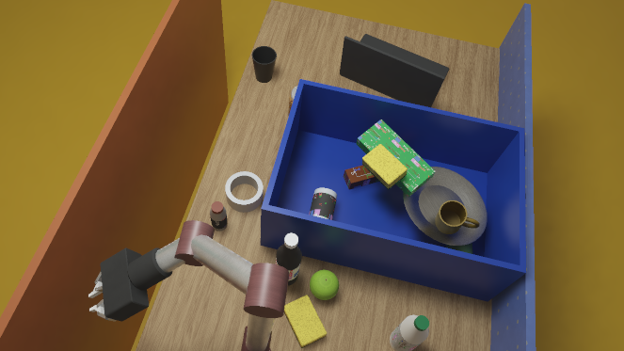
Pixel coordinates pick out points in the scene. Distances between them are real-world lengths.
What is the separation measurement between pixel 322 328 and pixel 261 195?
14.89 inches

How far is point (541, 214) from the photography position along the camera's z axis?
90.12 inches

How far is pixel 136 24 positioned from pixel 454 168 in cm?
189.0

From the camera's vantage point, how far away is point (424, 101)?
1.584m

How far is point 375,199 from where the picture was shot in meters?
1.461

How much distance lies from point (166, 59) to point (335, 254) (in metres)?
0.748

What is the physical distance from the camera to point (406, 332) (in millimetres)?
1154

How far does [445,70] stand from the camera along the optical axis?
5.632 feet

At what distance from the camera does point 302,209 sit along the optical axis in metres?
1.423

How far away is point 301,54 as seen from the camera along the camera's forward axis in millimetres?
1711

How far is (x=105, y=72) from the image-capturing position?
8.049ft

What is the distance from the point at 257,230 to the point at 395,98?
62.7cm

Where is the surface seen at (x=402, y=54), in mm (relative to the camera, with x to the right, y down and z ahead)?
(305, -410, 1736)

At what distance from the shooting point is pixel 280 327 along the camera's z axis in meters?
1.264

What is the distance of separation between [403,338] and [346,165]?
20.69 inches

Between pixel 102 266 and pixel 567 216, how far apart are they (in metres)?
2.011

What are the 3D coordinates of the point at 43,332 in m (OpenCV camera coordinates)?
(-0.605, 0.354, 1.149)

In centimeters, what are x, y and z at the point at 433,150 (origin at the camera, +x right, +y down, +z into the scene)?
(34.9, -7.4, 149.7)
